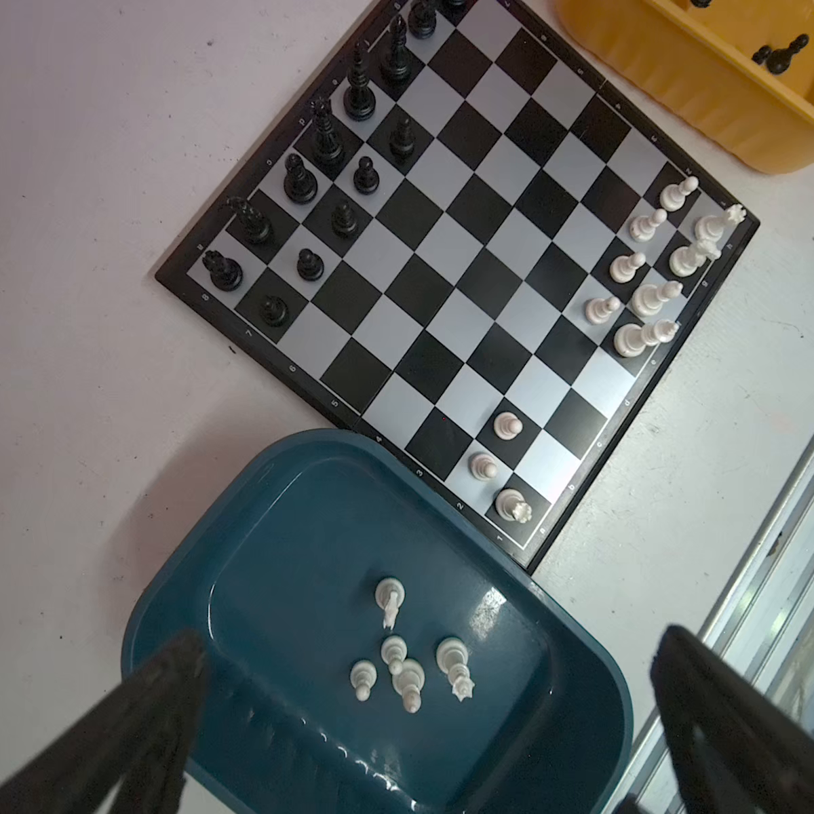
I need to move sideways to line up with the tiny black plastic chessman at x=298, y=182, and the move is 7.0 centimeters left.
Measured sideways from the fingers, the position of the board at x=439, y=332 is 1.2 centimeters right.
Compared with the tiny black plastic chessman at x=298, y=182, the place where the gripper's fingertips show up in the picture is lower.
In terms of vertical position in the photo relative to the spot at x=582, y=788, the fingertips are further up.
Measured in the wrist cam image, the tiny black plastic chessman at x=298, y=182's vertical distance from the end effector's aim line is 7.5 centimeters up.
